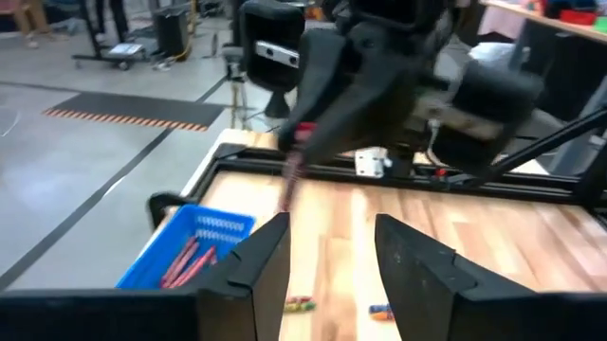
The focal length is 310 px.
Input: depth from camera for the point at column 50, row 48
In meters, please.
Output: Roughly 4.16 m.
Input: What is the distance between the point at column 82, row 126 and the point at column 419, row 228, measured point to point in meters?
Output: My estimate is 2.88 m.
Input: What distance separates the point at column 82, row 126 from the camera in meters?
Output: Close to 2.50 m.
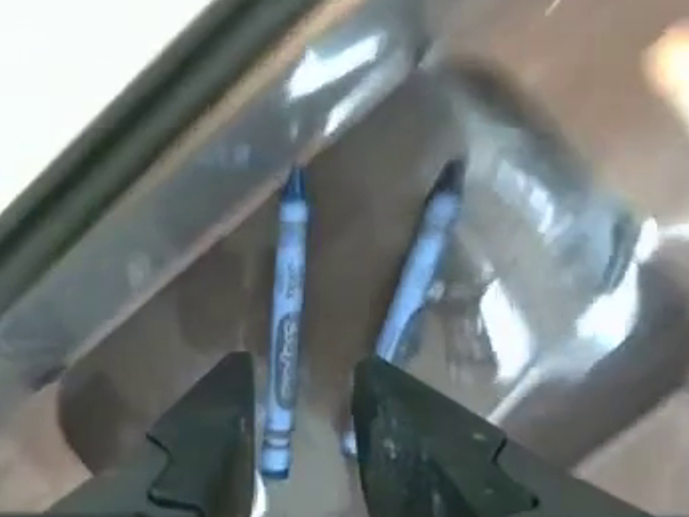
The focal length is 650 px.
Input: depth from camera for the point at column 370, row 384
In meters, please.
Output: Roughly 0.10 m.
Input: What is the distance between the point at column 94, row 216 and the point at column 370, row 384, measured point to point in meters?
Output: My estimate is 0.12 m.
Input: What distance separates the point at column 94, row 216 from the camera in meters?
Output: Close to 0.19 m.
